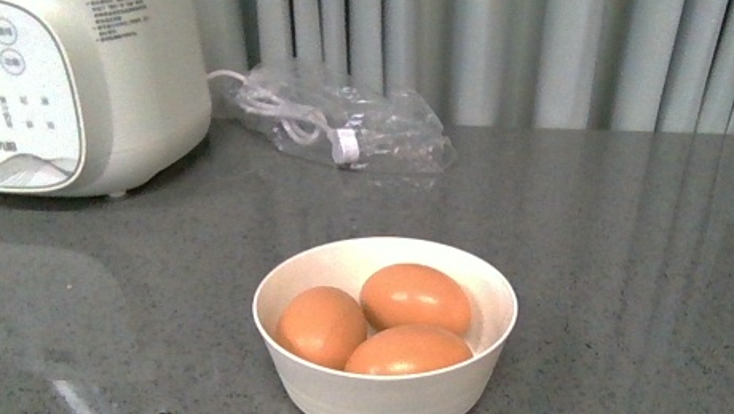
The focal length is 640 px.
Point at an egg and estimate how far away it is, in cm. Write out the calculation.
Pixel: (404, 349)
Opposite edges: (356, 350), (469, 350)
Size in the image = 469 - 356 = 113 px
Physical size ~ 4.7 cm
Depth = focal length * physical size / size in the image = 640 * 4.7 / 113 = 26.6 cm
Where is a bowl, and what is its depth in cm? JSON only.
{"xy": [355, 405], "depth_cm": 25.1}
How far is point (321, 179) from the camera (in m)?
0.537
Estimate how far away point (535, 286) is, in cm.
38.6
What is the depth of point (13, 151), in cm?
44.0
